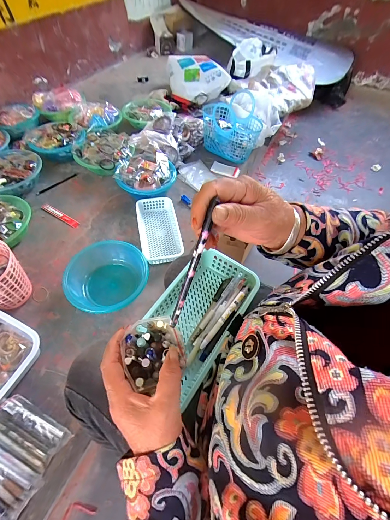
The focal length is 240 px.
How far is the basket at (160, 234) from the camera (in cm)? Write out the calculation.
Opposite edges: (151, 198), (164, 263)
True size parallel to the image plane ≈ 23.0 cm
Size in pixels = √((164 - 151)² + (263 - 198)²) = 66 px
Depth = focal length × true size / size in pixels = 240 × 23.0 / 66 = 83.6 cm
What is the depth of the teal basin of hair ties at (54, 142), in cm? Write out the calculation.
Opposite edges: (24, 134), (84, 134)
True size parallel to the image plane ≈ 25.3 cm
Size in pixels = 84 - 24 = 60 px
Depth = focal length × true size / size in pixels = 240 × 25.3 / 60 = 101.2 cm
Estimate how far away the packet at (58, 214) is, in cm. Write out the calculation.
Opposite edges: (42, 205), (78, 226)
True size parallel to the image plane ≈ 15.0 cm
Size in pixels = √((78 - 42)² + (226 - 205)²) = 42 px
Depth = focal length × true size / size in pixels = 240 × 15.0 / 42 = 85.7 cm
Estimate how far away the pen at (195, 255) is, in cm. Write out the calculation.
Opposite edges: (217, 197), (173, 328)
True size parallel to the image plane ≈ 13.7 cm
Size in pixels = √((217 - 173)² + (328 - 197)²) = 138 px
Depth = focal length × true size / size in pixels = 240 × 13.7 / 138 = 23.8 cm
